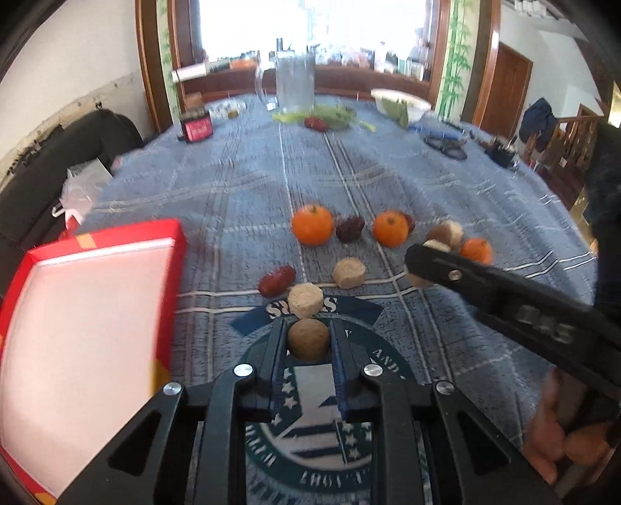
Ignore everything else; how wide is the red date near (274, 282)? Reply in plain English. About 1.7 centimeters, judging by the image.
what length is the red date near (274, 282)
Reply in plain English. It's 3.0 centimeters long.
